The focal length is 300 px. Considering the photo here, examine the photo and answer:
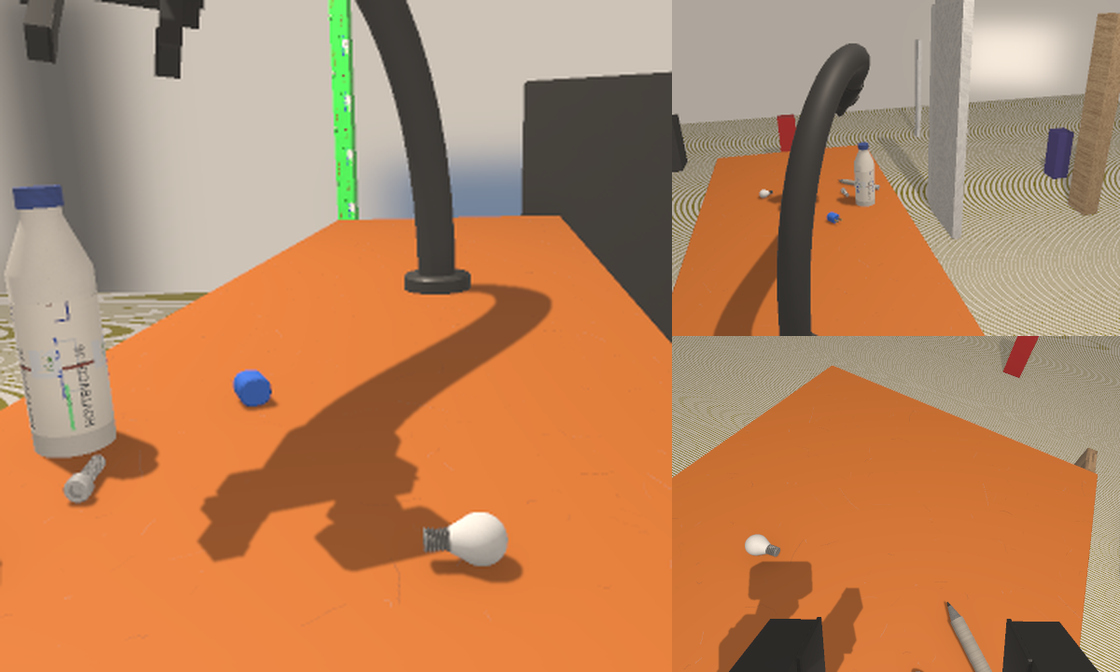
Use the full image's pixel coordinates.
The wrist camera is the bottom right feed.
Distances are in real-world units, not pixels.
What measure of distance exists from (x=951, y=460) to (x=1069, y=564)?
0.768 ft

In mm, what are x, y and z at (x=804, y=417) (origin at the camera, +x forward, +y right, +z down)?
(516, -158, -149)

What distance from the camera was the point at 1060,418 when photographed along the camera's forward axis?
83.54 inches

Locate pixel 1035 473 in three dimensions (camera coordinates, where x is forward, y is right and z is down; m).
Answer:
(0.496, 0.238, -0.053)

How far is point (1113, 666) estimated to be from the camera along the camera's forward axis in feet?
3.746

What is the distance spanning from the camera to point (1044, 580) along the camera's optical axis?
37.8cm

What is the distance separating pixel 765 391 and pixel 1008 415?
5.406ft

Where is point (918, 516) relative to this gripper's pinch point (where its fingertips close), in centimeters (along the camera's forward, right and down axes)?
(33.3, 2.8, -2.6)

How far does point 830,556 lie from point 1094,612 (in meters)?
1.377

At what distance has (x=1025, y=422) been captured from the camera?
2.048 meters

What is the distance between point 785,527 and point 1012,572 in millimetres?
300

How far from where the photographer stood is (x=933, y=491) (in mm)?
448

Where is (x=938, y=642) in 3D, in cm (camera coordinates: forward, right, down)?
(32.1, 4.7, 15.1)

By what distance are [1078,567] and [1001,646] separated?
165 mm

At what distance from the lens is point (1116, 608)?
1290 millimetres

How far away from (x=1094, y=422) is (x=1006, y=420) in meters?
0.704

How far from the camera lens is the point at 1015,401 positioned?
219.7 centimetres

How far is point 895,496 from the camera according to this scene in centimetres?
43.5

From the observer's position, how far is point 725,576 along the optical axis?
0.342 meters
